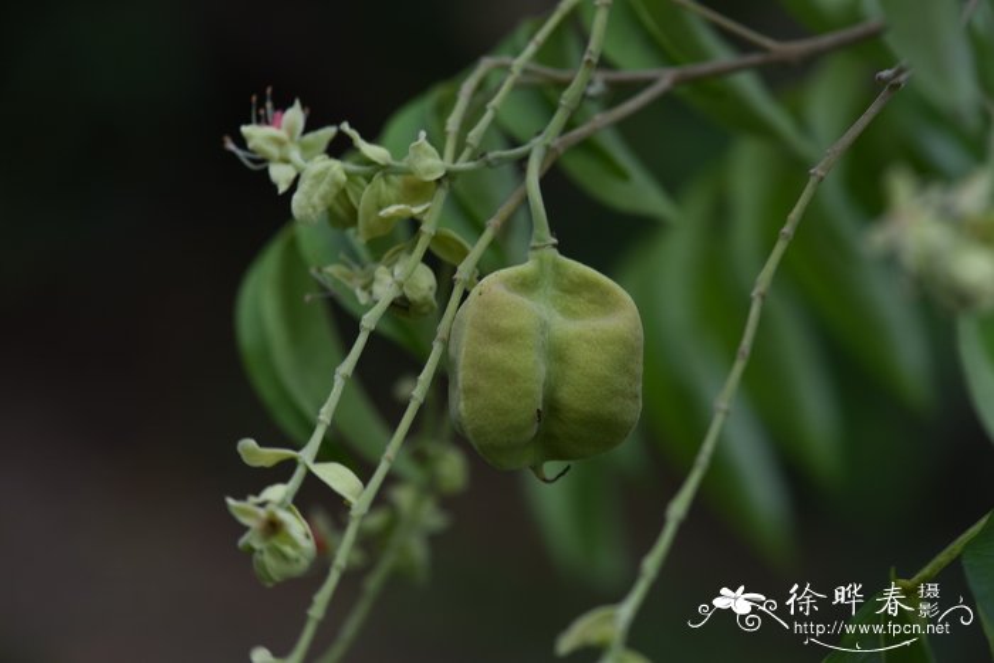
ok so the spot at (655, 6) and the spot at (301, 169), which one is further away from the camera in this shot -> the spot at (655, 6)
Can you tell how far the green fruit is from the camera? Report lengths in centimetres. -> 29.0 cm
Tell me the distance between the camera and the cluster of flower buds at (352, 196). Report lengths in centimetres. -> 31.0 cm
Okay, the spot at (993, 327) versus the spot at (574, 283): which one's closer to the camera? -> the spot at (574, 283)
